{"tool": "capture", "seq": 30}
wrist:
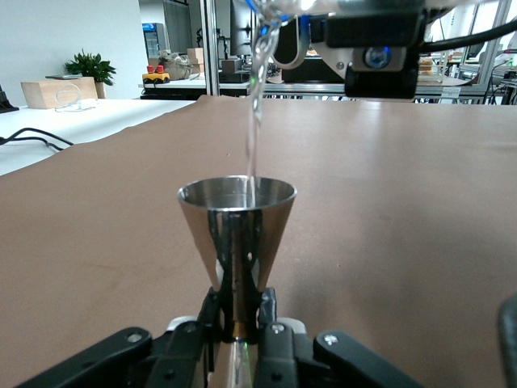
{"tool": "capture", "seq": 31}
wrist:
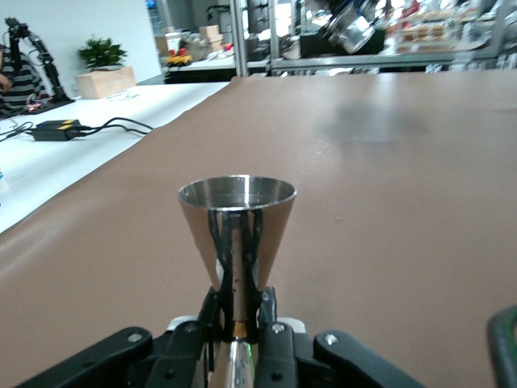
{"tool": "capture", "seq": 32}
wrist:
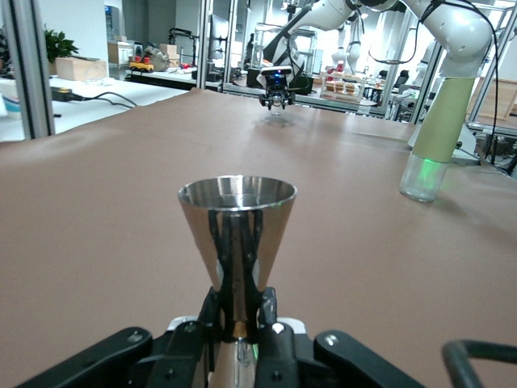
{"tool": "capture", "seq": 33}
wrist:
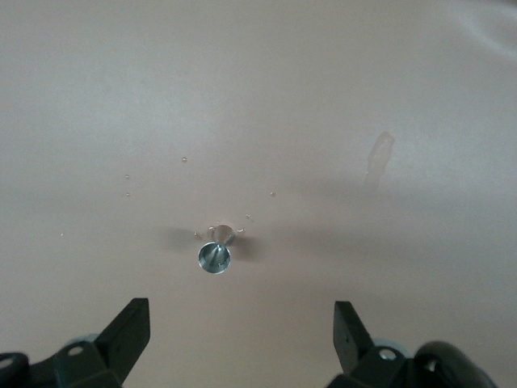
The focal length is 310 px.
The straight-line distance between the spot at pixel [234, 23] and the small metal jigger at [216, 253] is 38 cm.
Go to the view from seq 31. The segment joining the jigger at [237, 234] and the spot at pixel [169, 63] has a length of 218 cm.
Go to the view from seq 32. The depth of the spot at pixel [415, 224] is 52 cm.
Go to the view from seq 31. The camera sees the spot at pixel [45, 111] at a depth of 114 cm.
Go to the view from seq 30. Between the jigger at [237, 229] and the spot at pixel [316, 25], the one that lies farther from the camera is the spot at pixel [316, 25].
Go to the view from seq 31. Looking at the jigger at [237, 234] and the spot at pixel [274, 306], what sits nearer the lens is the jigger at [237, 234].
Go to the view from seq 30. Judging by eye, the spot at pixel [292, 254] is 29 cm from the camera.
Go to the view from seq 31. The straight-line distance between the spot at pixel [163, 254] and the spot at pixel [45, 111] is 111 cm.
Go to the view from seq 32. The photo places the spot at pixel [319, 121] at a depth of 134 cm.
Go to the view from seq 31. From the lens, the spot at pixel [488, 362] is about 22 cm away.
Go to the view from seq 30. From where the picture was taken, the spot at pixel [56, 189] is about 44 cm away.
